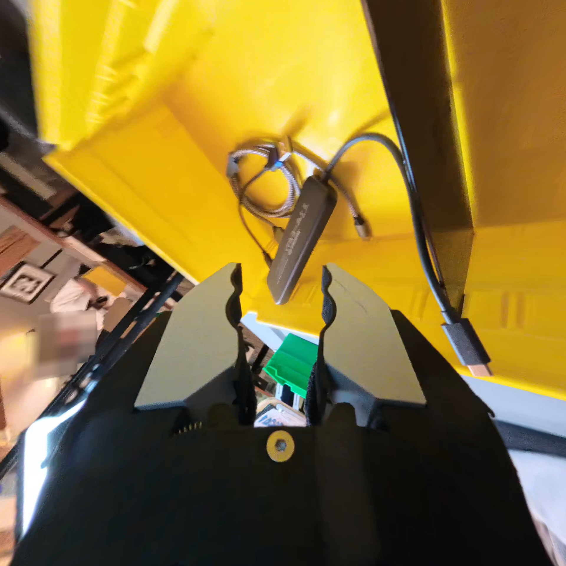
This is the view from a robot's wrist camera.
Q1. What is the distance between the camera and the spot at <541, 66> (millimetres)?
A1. Approx. 99 millimetres

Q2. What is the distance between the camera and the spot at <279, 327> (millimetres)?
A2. Approx. 227 millimetres

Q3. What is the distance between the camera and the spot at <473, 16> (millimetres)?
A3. Approx. 98 millimetres

